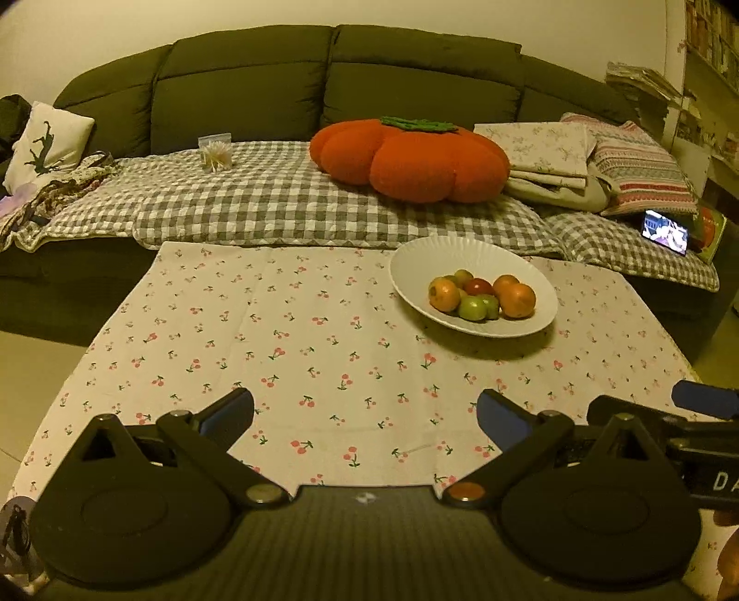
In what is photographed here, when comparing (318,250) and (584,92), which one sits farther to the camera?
(584,92)

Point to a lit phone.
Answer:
(665, 232)

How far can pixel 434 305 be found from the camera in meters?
0.370

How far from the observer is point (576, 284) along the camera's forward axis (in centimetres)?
47.4

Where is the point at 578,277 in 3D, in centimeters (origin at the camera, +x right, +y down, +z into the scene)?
(34.6, -5.3, 48.1)

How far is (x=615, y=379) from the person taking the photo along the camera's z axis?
0.321 m

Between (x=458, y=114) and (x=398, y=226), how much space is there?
0.593 m

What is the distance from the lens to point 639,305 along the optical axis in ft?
1.407

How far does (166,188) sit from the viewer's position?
518 millimetres

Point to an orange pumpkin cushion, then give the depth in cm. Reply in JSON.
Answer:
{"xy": [411, 162], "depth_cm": 46.9}

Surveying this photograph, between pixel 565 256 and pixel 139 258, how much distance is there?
2.379 ft

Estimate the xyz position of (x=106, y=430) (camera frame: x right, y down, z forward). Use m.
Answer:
(-0.070, 0.033, 0.070)

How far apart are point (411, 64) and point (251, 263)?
2.610 ft

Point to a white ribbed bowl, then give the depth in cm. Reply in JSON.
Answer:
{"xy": [531, 273], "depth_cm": 42.7}

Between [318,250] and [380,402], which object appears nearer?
[380,402]

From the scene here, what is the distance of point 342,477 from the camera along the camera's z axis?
9.39 inches

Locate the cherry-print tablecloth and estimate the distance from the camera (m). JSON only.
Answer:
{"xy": [277, 347], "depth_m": 0.345}

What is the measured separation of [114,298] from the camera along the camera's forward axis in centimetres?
55.2

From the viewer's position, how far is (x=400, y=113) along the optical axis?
864mm

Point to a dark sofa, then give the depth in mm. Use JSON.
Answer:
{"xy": [324, 79], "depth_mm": 853}

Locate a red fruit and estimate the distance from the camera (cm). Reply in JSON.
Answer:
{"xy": [478, 285], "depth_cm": 40.0}

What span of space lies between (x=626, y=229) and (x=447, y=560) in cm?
82.3

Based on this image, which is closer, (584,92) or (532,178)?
(532,178)
